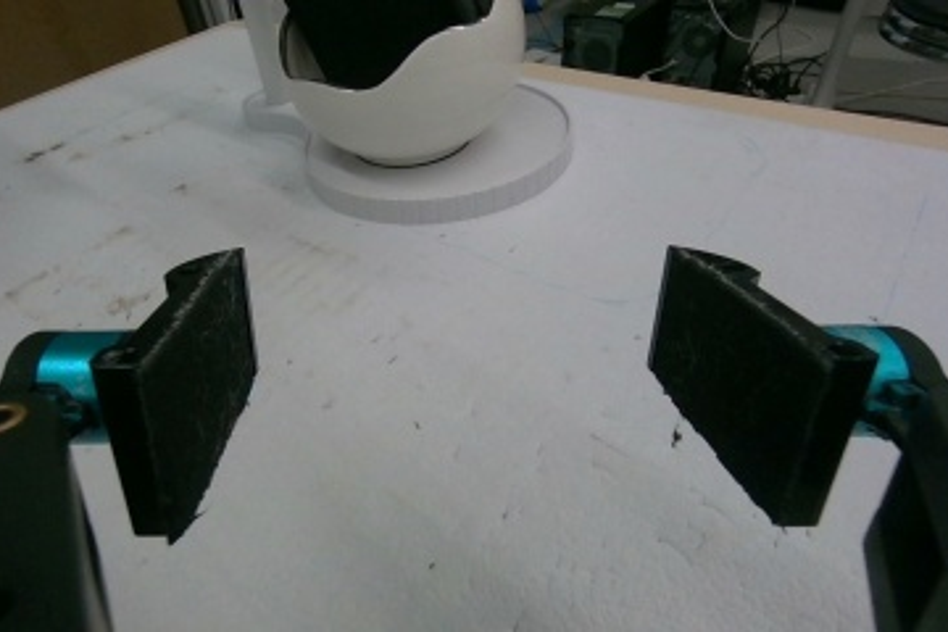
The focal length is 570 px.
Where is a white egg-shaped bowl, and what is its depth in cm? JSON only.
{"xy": [406, 122], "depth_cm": 28.7}
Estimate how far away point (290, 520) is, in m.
0.19
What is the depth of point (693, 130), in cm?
34.5
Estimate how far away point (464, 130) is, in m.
0.30
